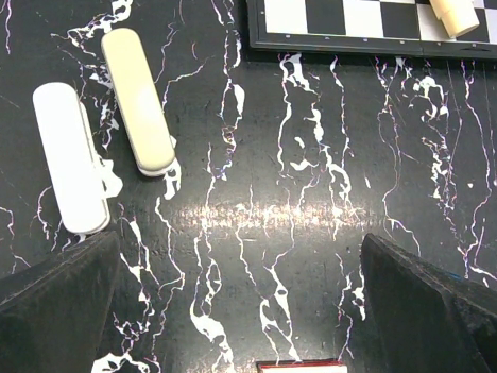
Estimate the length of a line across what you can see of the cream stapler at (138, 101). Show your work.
Actual size: about 2.9 cm
Edge pixels: (119, 108), (158, 96)
Apparent size = sqrt((158 - 119)^2 + (108 - 96)^2) = 41 px
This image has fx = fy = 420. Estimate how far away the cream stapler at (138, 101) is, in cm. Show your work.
Distance = focal length * actual size / apparent size = 420 * 2.9 / 41 = 29.7 cm
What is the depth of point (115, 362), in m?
0.306
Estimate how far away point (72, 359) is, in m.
0.110
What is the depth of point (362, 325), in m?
0.343
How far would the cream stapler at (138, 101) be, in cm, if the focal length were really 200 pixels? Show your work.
Distance = focal length * actual size / apparent size = 200 * 2.9 / 41 = 14.1 cm
